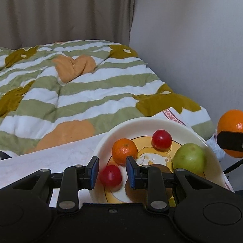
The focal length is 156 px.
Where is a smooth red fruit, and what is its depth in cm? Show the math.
Pixel: (111, 177)
Endpoints: (101, 182), (121, 172)
Size in the image = sqrt((121 - 101)^2 + (182 - 172)^2) = 22 px
Physical size: about 2.7 cm
Depth = focal length * physical size / size in the image = 156 * 2.7 / 22 = 19.1 cm
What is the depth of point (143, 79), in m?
0.70
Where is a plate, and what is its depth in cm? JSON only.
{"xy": [134, 123], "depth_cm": 23.8}
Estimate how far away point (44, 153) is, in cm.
24.4
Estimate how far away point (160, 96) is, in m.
0.51
